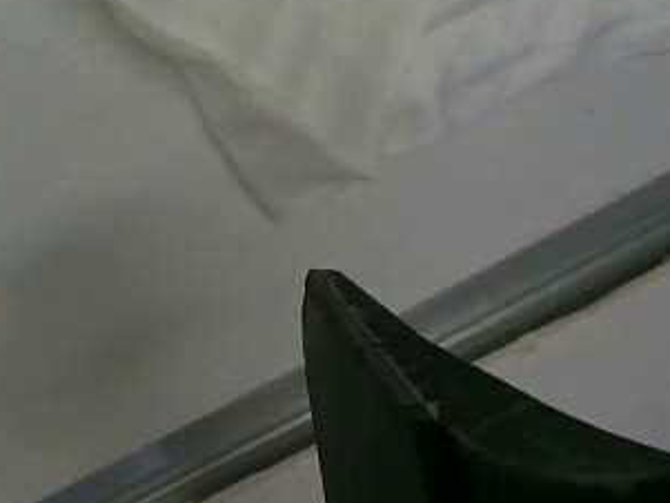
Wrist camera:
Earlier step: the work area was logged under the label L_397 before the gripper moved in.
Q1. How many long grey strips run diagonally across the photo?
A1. There is one long grey strip.

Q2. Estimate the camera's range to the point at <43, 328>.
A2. about 27.9 centimeters

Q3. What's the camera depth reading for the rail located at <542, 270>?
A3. about 33.8 centimeters

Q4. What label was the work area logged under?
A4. L_397

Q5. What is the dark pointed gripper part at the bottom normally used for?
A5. Gripping and holding things

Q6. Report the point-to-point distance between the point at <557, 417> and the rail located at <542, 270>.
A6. about 25.4 centimeters

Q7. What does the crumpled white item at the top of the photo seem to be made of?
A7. It seems to be made of thin, soft fabric.

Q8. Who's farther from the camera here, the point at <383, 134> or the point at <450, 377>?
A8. the point at <383, 134>

